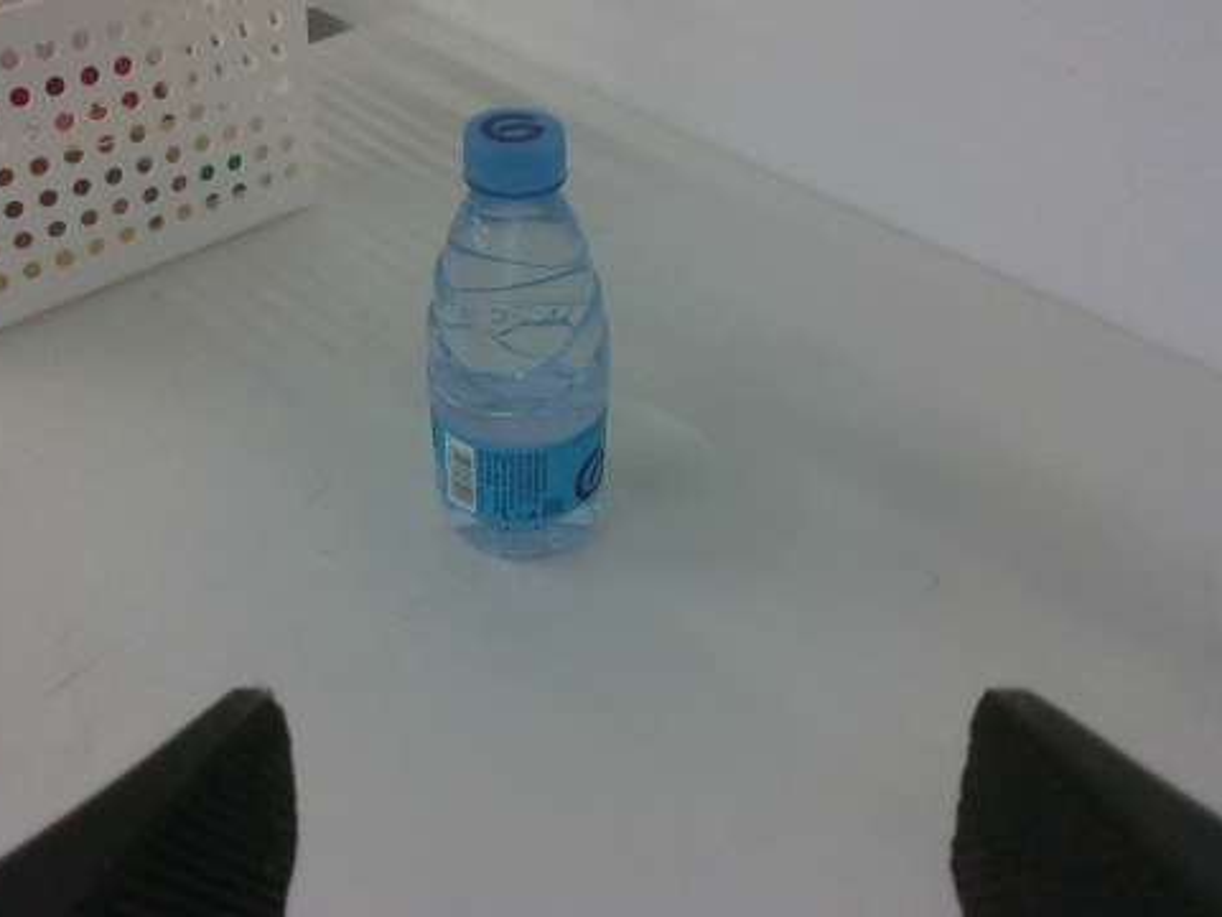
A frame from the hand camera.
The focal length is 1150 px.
Q: For the blue cap, is its width over 0.014 m?
A: Yes.
